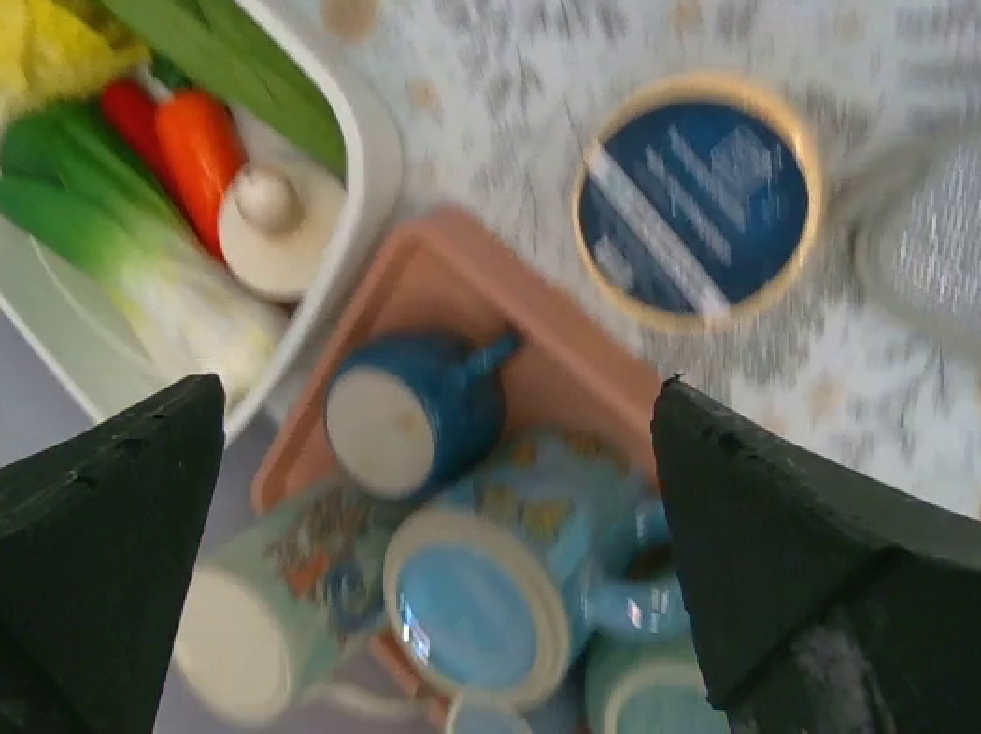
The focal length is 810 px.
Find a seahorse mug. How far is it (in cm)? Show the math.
Location: (509, 555)
Opposite edges: (479, 470), (573, 661)
Size in the image = √((573 − 479)² + (661 − 470)²) = 213 px
True size ≈ 8.2 cm
Depth = focal length × true size ÷ size in the image = 810 × 8.2 ÷ 213 = 31.2 cm
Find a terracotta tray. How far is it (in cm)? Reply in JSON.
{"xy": [449, 281], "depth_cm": 42.5}
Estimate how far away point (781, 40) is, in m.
0.340
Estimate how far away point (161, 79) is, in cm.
47.8
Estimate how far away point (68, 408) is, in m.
0.519
